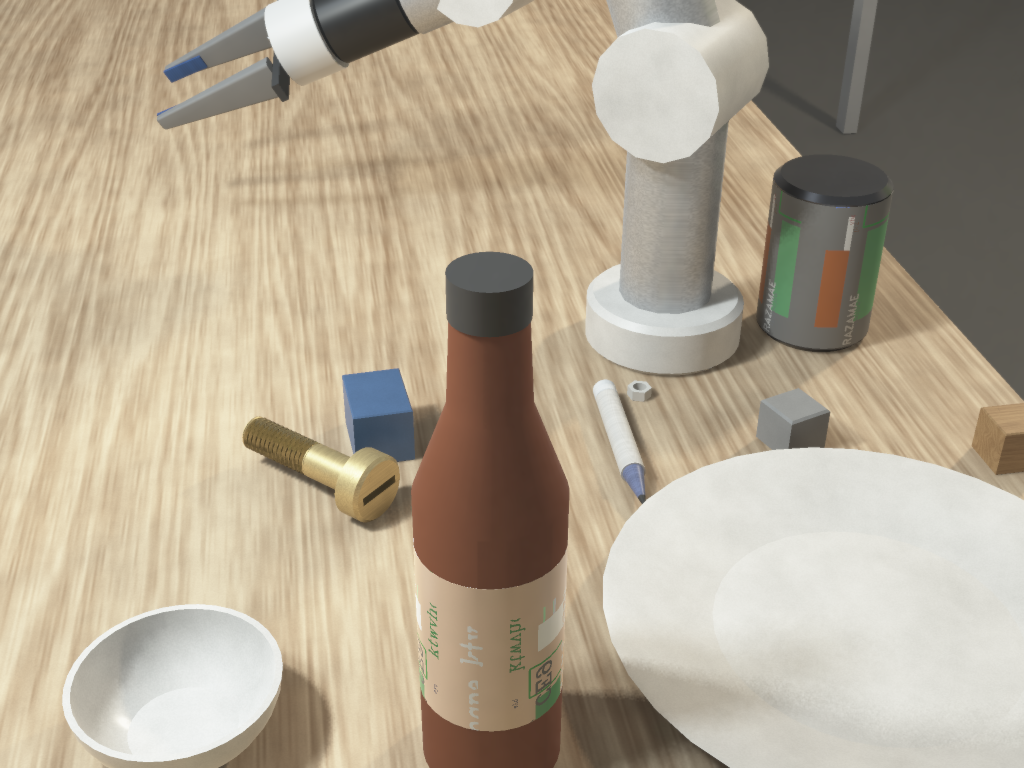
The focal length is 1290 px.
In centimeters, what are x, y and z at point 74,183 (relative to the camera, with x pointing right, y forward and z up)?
(-35.9, 105.9, 16.5)

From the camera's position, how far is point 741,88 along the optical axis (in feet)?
2.42

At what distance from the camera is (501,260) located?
0.45 meters

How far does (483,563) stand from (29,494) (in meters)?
0.35

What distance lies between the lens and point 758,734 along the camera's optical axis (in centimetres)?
55.2

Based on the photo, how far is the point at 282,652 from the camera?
0.61 meters

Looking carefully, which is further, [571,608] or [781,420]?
[781,420]

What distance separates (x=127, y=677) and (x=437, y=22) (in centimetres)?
52.3

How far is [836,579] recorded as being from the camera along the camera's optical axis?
647 mm

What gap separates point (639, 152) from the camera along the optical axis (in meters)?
0.75

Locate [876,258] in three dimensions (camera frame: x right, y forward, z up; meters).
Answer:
(0.230, 0.813, 0.079)

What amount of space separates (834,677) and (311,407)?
35.2 cm

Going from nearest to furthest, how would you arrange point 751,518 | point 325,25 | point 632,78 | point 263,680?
point 263,680, point 751,518, point 632,78, point 325,25

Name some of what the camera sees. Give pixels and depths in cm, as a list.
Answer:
- bottle (490, 537): 46.2 cm
- block (379, 413): 71.6 cm

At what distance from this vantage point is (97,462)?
73.4 cm

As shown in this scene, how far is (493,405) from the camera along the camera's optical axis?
449mm

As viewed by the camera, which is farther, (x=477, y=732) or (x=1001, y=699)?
(x=1001, y=699)

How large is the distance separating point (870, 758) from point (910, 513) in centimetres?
17.4
